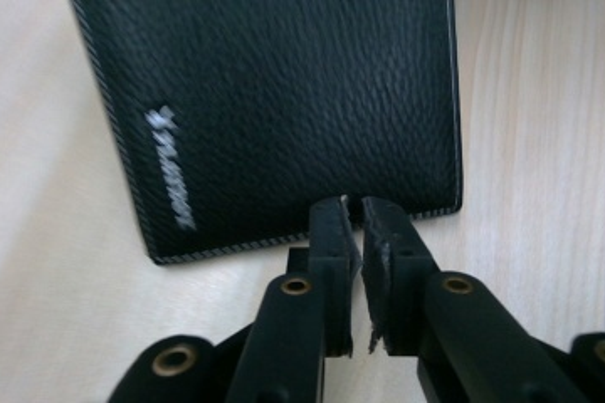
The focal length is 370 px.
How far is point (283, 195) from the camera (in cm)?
10.8
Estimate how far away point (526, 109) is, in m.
0.142
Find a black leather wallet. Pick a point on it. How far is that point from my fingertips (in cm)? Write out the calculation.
Where the fingertips would meet: pixel (355, 225), depth ~ 11.4 cm
Black leather wallet: pixel (281, 99), depth ~ 11.5 cm
Forward = object depth - fingertip depth = 11.5 - 11.4 = 0.1 cm
Right of the fingertips ~ -2.3 cm
Down from the fingertips ~ -4.0 cm
Straight-line distance = sqrt(forward**2 + right**2 + down**2) = sqrt(0.1**2 + (-2.3)**2 + (-4.0)**2) = 4.6 cm
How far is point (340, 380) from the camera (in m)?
0.110
